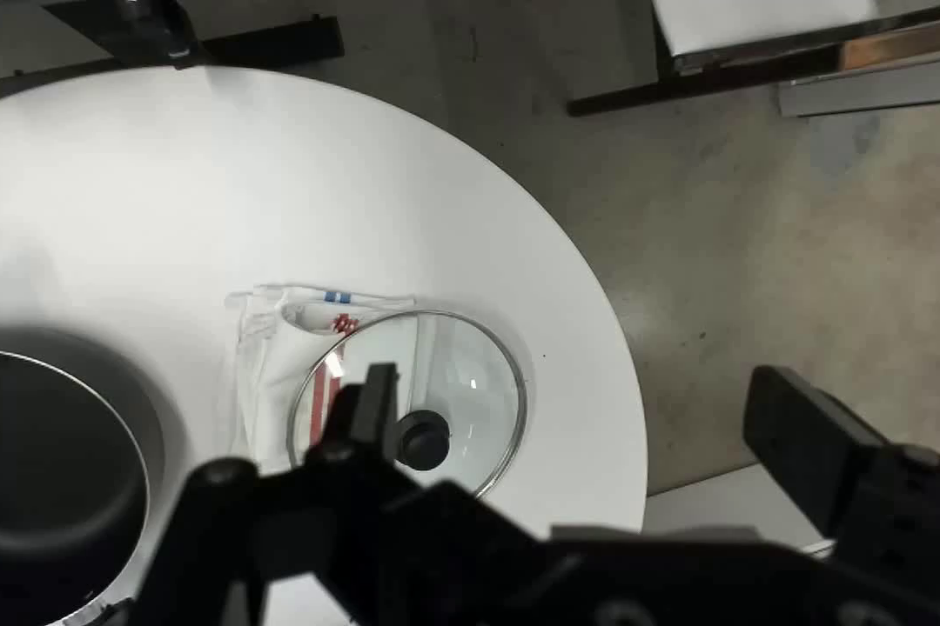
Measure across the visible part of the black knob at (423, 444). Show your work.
Physical span ≈ 5.6 cm
Edge pixels: (423, 409), (423, 469)
Span in the image = 469 - 409 = 60 px
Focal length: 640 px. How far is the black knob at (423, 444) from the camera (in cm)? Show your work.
Depth = focal length × physical span / span in the image = 640 × 5.6 / 60 = 59.7 cm
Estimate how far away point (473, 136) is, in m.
1.394
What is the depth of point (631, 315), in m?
1.567
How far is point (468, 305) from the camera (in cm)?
65.1
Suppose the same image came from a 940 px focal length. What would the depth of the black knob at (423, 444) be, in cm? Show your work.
Depth = focal length × physical span / span in the image = 940 × 5.6 / 60 = 87.7 cm
